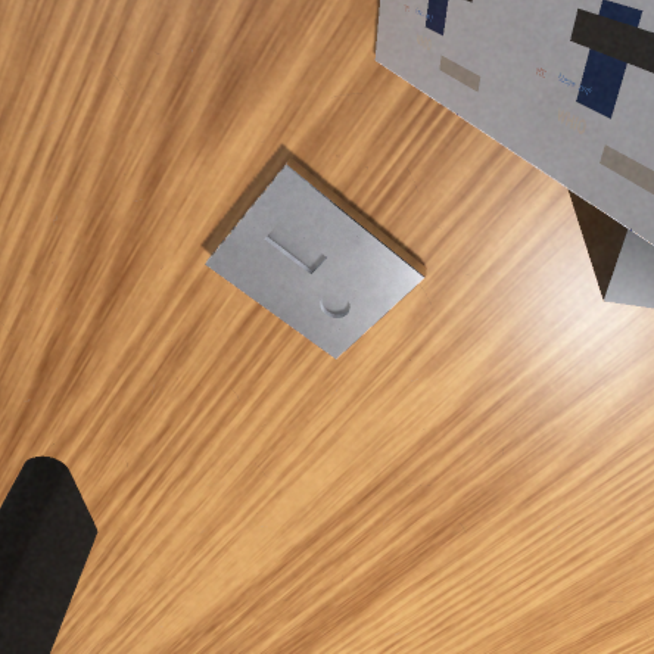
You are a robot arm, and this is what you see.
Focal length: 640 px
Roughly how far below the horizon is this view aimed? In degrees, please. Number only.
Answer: 53
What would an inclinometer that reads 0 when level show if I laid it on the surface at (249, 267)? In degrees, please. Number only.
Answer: 0
